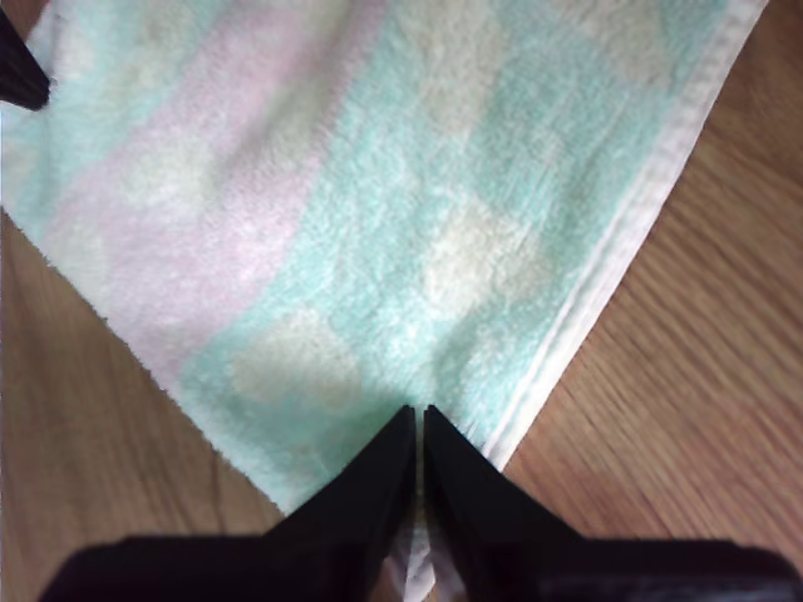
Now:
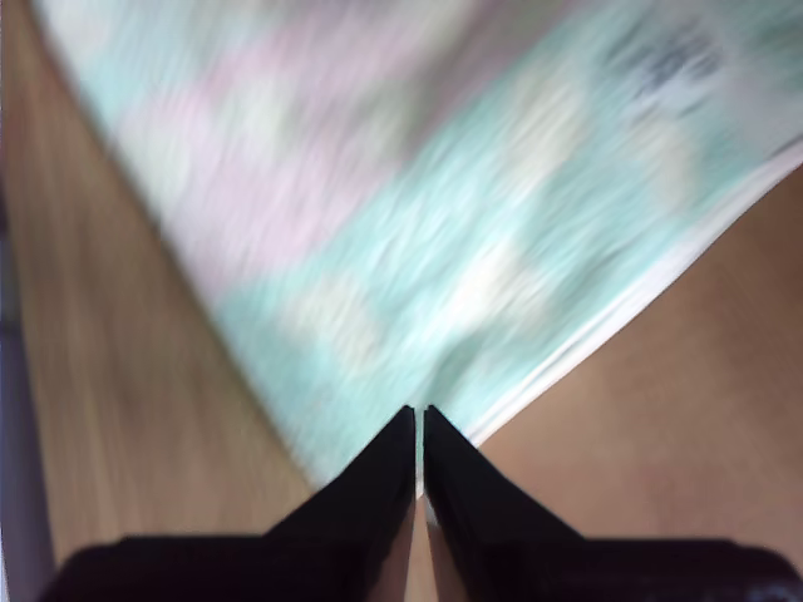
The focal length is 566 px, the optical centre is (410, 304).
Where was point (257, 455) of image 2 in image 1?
hidden
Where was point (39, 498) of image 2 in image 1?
out of view
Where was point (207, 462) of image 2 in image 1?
hidden
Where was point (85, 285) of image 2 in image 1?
out of view
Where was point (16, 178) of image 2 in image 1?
out of view
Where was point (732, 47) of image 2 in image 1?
out of view
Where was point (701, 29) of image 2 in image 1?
out of view
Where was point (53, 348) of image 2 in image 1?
out of view
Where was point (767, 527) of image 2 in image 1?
hidden
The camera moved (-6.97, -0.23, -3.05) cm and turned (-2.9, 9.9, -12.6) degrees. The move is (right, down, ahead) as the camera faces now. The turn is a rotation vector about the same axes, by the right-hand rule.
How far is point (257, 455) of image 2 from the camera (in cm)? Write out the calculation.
In image 1: hidden, so can't triangulate
Estimated depth ~ 17.9 cm
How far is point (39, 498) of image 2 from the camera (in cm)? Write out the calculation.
In image 1: out of view, so can't triangulate
Estimated depth ~ 18.5 cm
